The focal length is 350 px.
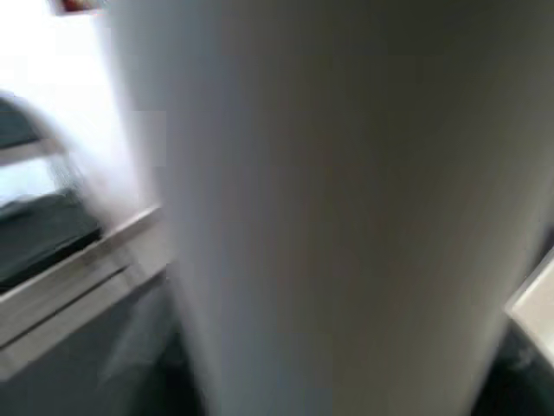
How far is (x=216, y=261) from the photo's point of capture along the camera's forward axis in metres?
0.057

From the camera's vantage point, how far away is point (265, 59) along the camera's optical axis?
1.74 inches

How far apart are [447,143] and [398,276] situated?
2.1 centimetres

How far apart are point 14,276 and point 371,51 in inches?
39.66

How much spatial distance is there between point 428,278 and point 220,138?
0.123 feet

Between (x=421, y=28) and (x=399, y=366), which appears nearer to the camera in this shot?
(x=421, y=28)

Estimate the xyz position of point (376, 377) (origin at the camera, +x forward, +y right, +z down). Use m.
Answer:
(0.063, 0.018, 0.031)

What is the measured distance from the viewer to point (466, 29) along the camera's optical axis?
41mm

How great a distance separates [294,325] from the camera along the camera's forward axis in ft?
0.194

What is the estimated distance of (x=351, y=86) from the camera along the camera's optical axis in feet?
0.145

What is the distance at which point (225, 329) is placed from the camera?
63 mm

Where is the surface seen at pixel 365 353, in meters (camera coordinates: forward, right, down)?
(0.061, 0.015, 0.025)

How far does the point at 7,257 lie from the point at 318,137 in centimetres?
104.8

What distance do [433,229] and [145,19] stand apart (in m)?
0.048

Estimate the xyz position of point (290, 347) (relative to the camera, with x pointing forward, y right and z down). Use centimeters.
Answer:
(6.1, 0.2, 2.5)

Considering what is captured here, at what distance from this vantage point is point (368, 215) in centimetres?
5.0

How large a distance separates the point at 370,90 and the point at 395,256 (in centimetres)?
2.4

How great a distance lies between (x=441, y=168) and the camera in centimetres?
4.7

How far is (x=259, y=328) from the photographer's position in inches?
2.38
